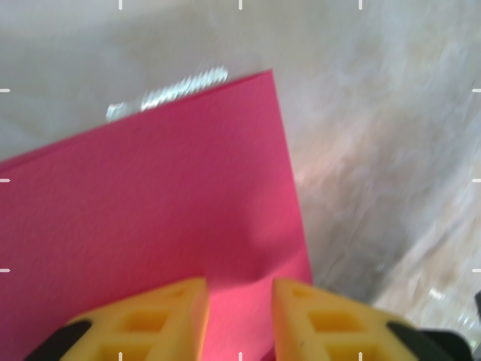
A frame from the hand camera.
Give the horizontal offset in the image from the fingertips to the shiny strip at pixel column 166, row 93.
Left: 0.018 meters.
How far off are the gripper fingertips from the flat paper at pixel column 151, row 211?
Roughly 0.039 meters.
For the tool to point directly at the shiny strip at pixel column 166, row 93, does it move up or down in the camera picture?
Up.
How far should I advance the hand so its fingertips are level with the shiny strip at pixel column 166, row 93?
Roughly 0.005 meters.
